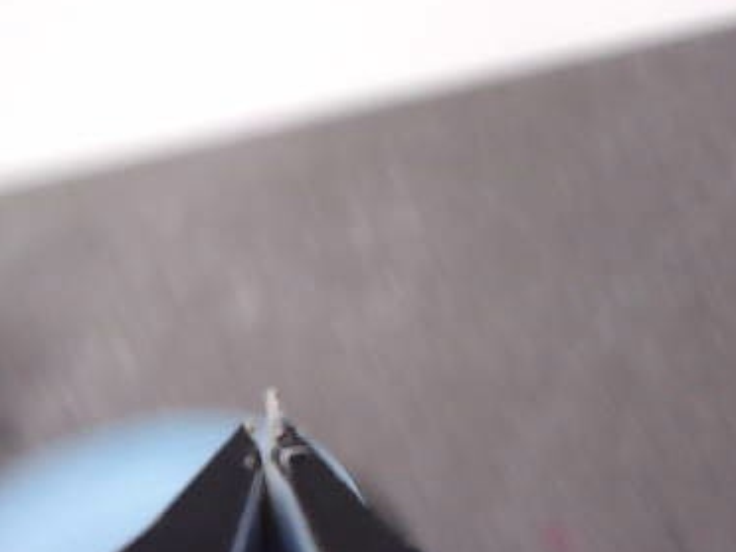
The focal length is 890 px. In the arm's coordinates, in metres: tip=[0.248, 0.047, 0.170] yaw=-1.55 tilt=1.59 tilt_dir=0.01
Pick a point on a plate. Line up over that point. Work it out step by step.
Plate: at (56, 523)
Going straight down, the gripper lands: below the picture
Gap right in the picture: about -0.122 m
Gap up in the picture: about 0.195 m
Picture right, in the arm's axes = (cos(yaw), sin(yaw)) = (cos(-1.55), sin(-1.55)) = (0.021, -1.000)
Picture up, in the arm's axes = (-sin(yaw), cos(yaw)) = (1.000, 0.021)
Move = gap right * picture right + gap up * picture up = -0.122 * (0.021, -1.000) + 0.195 * (1.000, 0.021) = (0.192, 0.126) m
New position = tip + move = (0.248, 0.047) + (0.192, 0.126) = (0.440, 0.173) m
Length of the move = sqrt(0.192^2 + 0.126^2) = 0.230 m
Lined up to begin with (within 0.02 m)? 0.230 >= 0.02, so no
